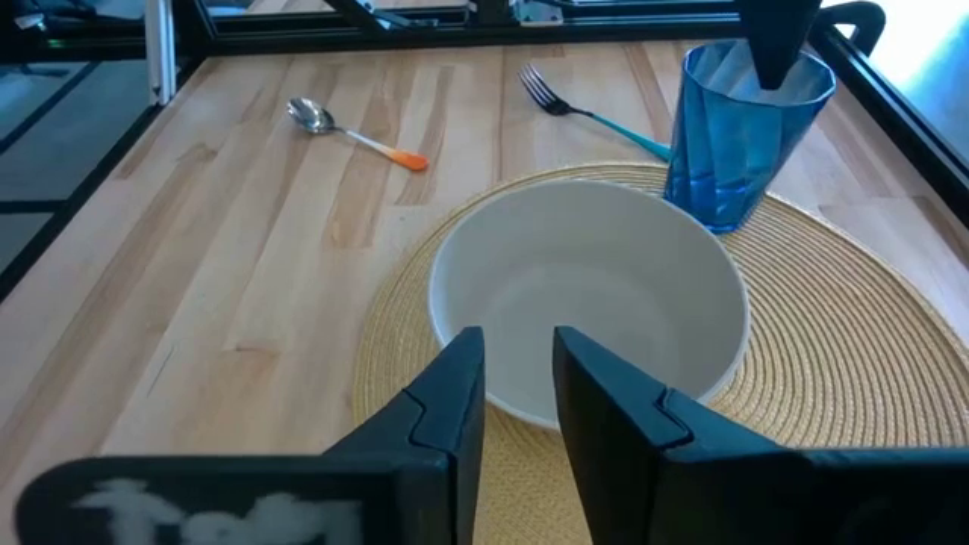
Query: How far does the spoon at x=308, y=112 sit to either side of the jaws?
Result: 18.1 cm left
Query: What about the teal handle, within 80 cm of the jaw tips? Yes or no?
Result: yes
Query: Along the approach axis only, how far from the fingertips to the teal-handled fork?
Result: about 42.8 cm
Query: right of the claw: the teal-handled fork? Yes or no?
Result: yes
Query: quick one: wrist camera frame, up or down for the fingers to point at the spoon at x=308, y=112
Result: up
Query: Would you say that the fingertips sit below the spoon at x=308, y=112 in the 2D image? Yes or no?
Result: yes
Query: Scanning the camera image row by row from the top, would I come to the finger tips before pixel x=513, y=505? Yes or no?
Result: yes
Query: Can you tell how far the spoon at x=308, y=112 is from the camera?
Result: about 48.0 cm
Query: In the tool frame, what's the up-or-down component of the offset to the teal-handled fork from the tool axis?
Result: 4.1 cm up
